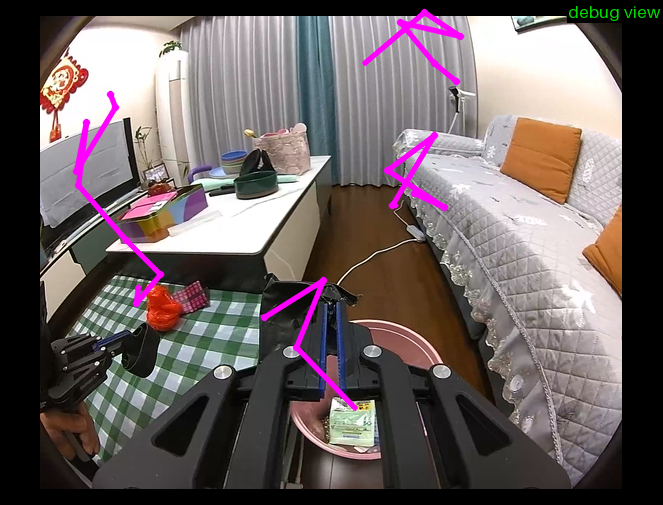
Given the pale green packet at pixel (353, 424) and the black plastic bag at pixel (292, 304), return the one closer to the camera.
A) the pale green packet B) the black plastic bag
B
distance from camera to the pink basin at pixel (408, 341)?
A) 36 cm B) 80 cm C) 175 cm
A
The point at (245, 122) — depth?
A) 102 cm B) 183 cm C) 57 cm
B
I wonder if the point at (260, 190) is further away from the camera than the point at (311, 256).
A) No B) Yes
A
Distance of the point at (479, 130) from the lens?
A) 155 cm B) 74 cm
A
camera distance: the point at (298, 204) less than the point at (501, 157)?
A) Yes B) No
A
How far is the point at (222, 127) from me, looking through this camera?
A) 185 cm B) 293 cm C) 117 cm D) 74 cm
A
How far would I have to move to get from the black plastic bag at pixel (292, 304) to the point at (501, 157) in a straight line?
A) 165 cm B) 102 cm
A
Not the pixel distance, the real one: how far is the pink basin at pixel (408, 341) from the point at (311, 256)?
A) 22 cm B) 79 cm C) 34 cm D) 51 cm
B
